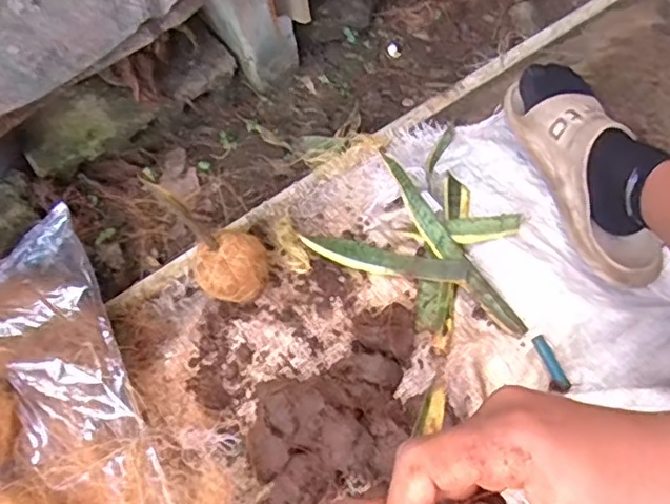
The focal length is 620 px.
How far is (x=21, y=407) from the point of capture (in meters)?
0.585

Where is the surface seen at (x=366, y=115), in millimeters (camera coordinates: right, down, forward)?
(43, -184, 829)

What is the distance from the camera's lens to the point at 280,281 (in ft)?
2.400

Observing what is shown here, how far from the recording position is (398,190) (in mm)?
740

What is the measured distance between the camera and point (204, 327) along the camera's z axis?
2.323ft

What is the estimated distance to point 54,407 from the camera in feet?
1.942

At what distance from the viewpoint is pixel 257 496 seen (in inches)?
24.65

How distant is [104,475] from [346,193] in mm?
419

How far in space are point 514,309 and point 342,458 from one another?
0.860 feet

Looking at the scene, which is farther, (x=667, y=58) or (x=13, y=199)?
(x=667, y=58)

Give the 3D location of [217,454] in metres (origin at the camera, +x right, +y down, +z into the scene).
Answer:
(-0.122, 0.210, 0.642)

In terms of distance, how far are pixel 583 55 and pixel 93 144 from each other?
67.0cm

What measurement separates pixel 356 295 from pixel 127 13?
37.8 cm

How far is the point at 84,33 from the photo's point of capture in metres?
0.514

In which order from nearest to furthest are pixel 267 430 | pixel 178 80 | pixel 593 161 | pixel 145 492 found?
1. pixel 145 492
2. pixel 267 430
3. pixel 593 161
4. pixel 178 80

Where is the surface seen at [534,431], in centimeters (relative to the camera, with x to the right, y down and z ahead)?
(7.3, 6.5, 22.4)

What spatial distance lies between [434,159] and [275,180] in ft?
0.680

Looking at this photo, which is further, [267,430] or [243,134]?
[243,134]

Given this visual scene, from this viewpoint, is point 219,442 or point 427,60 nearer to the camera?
point 219,442

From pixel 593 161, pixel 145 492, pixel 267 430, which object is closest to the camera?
pixel 145 492

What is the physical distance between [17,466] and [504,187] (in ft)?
2.001

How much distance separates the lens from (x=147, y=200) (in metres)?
0.776

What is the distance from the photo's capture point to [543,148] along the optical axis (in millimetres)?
732
